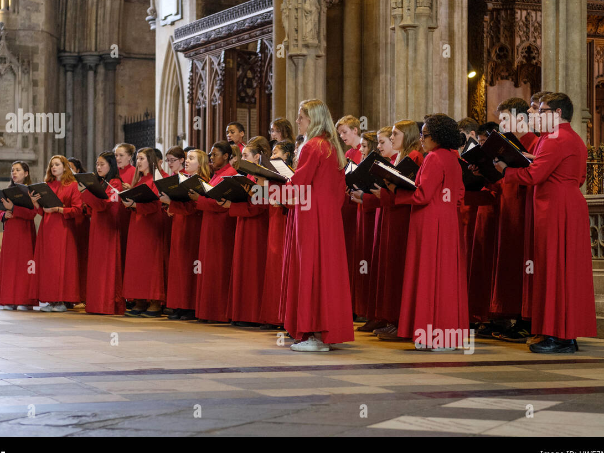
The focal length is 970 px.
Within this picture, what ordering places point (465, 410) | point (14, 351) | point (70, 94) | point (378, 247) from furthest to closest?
point (70, 94) > point (378, 247) > point (14, 351) > point (465, 410)

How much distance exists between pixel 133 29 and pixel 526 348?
22.2 meters

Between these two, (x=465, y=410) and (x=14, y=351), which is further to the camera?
(x=14, y=351)

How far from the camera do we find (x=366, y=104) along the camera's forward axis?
577 inches

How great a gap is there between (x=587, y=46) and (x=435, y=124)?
9.09 metres

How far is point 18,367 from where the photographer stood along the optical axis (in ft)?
20.3

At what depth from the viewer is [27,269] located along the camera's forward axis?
1134 centimetres

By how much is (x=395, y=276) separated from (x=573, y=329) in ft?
5.16

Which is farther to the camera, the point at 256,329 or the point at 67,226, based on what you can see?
the point at 67,226

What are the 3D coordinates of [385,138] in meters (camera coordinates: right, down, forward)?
(0.71, -0.75, 8.33)

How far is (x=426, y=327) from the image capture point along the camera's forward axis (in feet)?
24.1

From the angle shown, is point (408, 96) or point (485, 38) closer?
point (408, 96)

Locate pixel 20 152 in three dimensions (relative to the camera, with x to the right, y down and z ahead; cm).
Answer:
(-712, -188, 2433)

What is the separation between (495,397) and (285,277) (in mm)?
2785

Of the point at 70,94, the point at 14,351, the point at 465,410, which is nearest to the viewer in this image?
the point at 465,410

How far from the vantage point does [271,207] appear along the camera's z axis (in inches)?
364

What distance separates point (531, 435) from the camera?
13.7ft

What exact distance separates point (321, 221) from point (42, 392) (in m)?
2.79

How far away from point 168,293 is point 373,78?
5700mm

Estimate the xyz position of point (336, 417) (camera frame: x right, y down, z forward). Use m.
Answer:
(0.16, 0.90, 4.57)

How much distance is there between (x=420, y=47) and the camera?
11.6 m

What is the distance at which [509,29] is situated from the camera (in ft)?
47.6

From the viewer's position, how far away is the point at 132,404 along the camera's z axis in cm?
482
